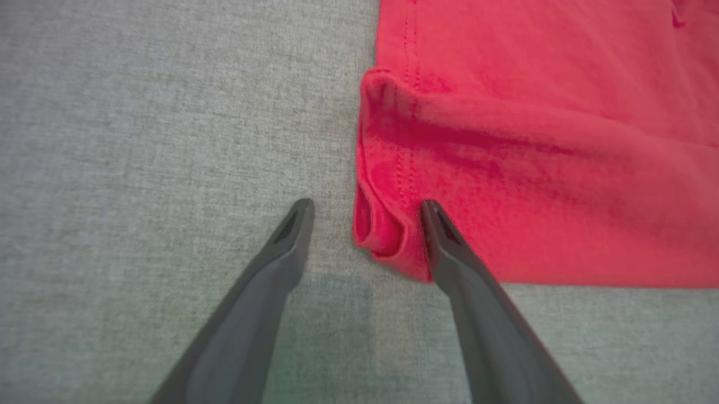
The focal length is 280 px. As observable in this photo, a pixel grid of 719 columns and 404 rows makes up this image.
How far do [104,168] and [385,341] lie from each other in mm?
109

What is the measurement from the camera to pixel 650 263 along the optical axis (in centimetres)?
11.1

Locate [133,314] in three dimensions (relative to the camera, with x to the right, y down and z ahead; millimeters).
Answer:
(-68, 37, 80)

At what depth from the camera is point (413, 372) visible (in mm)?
92

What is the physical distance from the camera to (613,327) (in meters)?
0.108

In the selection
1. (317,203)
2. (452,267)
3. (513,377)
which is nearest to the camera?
(513,377)

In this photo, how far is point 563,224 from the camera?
0.108m

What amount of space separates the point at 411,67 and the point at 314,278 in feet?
0.299

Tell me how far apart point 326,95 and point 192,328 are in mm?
91

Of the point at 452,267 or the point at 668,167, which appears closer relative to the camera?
the point at 452,267

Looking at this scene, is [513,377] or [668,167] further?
[668,167]

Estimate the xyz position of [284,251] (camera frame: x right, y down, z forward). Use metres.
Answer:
(-0.021, 0.017, 0.078)

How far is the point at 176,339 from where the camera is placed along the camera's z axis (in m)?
0.081

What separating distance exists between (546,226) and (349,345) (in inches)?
3.41

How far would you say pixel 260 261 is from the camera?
0.247 feet

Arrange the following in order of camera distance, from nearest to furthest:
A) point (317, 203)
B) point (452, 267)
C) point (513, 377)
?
point (513, 377) < point (452, 267) < point (317, 203)

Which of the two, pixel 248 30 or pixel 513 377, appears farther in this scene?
pixel 248 30

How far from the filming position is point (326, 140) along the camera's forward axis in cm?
10.2

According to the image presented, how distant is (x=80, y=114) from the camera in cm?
8.9

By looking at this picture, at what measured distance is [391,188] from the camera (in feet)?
0.329

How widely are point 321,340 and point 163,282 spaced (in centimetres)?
5.2

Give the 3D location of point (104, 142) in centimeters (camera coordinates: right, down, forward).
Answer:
(-8.4, -1.7, 8.8)

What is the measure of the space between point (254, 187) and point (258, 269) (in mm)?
32
